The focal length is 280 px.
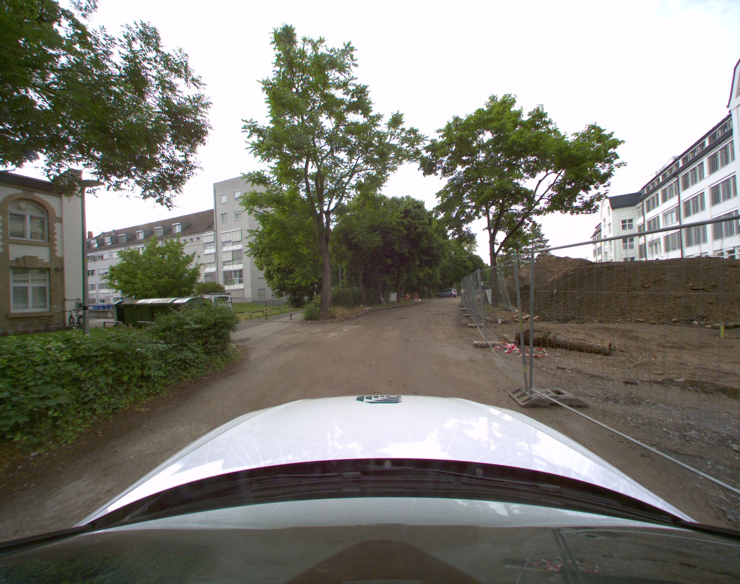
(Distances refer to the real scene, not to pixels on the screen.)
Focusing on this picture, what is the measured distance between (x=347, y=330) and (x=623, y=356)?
8.13 m

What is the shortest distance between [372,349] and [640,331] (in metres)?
7.52

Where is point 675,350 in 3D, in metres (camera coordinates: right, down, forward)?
(6.46, 1.29, 5.95)

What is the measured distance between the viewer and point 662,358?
5329 millimetres

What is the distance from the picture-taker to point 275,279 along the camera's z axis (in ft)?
93.4

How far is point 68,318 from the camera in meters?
15.1

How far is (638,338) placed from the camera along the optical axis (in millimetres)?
7140

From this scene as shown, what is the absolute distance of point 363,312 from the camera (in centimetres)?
1827

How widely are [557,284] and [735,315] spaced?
6.97 metres

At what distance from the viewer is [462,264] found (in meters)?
61.6

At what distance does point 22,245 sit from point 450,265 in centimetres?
5851

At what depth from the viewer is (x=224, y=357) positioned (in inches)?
242

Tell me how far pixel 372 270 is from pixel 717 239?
1669 inches

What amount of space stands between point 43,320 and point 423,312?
20424 millimetres

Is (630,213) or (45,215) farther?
(630,213)

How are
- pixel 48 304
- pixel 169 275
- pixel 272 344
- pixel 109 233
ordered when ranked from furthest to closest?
1. pixel 109 233
2. pixel 169 275
3. pixel 48 304
4. pixel 272 344

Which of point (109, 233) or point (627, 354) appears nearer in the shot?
point (627, 354)

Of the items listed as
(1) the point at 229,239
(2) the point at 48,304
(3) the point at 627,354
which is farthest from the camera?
(1) the point at 229,239

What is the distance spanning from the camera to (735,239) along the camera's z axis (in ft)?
101

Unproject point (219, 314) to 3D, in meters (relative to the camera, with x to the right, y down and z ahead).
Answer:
(-3.40, 0.52, 6.03)

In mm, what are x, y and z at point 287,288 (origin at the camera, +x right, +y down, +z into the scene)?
(-9284, -244, 29462)

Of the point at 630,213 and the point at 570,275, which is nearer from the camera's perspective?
the point at 570,275

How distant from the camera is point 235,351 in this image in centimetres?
731
